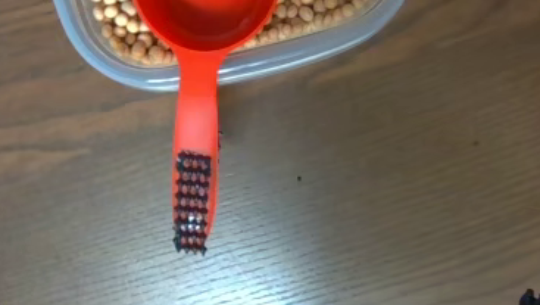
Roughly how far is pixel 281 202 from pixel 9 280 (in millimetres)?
186

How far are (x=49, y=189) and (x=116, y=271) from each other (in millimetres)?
67

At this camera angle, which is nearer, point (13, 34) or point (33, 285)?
point (13, 34)

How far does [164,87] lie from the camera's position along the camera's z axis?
21.8cm

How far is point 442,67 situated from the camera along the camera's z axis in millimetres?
290

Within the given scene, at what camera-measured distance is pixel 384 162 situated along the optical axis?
0.298 m

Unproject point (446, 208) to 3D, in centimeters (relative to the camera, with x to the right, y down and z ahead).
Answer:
(11.3, 3.6, 30.4)

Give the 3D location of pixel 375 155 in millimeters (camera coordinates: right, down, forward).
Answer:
(65, 2, 297)

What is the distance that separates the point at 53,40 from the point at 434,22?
222 millimetres

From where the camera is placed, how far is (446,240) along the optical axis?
0.308 m

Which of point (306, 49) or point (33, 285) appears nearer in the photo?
point (306, 49)

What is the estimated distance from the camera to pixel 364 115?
0.293 metres

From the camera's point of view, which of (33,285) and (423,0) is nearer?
(423,0)

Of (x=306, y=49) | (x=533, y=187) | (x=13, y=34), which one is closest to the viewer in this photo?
(x=306, y=49)

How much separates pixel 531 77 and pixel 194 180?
0.214 metres

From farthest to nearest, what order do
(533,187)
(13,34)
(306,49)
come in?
(533,187) → (13,34) → (306,49)

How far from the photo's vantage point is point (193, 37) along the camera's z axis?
21.3 cm

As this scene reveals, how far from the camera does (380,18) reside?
0.215m

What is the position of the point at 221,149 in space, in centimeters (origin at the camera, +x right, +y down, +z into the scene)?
(-3.0, -0.1, 29.3)

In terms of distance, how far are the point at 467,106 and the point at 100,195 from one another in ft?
0.762

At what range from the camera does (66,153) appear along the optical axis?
29.1 centimetres

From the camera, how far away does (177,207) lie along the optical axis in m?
0.222

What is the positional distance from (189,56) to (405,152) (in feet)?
0.507
